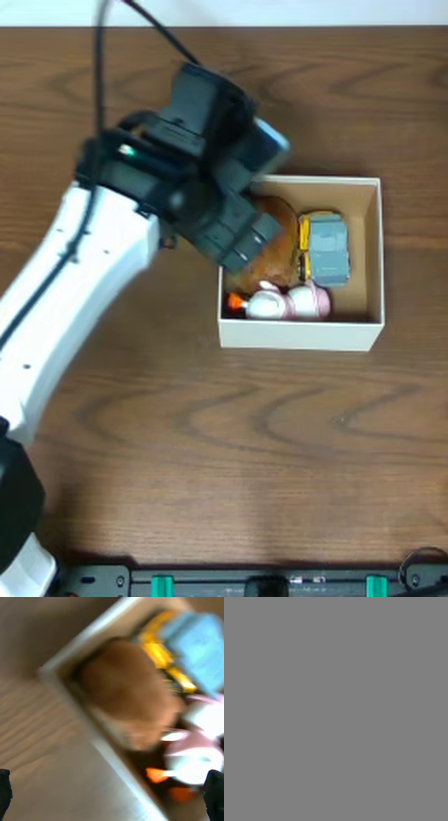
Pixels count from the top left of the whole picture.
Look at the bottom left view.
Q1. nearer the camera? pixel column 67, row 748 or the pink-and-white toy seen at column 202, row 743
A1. The pink-and-white toy seen at column 202, row 743 is closest.

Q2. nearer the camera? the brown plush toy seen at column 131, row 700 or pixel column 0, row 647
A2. The brown plush toy seen at column 131, row 700 is closest.

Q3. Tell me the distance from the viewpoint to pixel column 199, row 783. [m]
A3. 0.196 m, roughly.

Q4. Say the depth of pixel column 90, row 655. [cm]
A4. Depth: 20.0 cm.

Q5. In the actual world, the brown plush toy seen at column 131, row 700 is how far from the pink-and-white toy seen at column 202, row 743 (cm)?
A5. 8.1 cm or so.

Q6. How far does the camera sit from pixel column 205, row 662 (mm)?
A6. Roughly 197 mm from the viewpoint.

